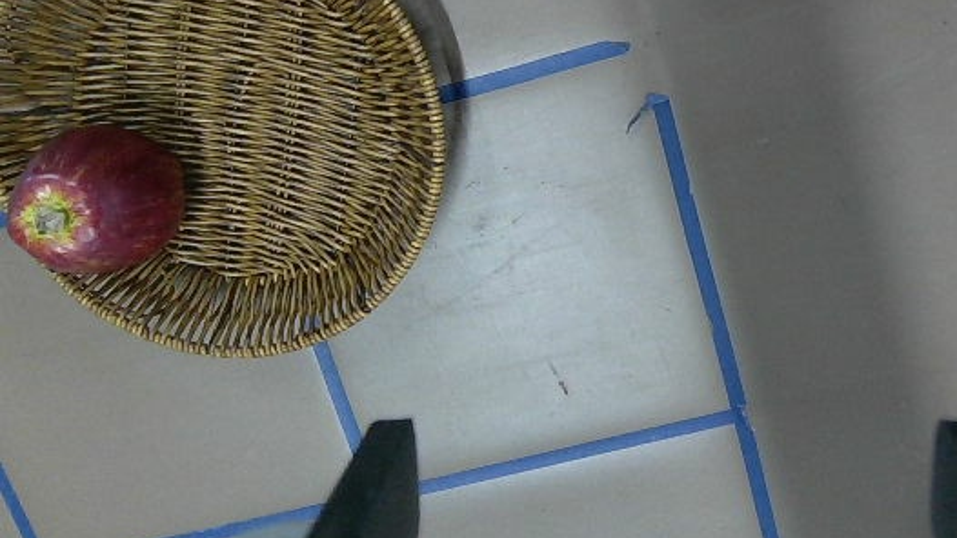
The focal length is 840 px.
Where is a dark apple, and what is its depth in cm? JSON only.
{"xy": [97, 200], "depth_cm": 41.3}
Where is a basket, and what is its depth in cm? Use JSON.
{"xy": [239, 4], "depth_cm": 45.4}
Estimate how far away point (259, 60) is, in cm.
46.0
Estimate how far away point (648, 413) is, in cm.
51.0
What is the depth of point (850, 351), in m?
0.499
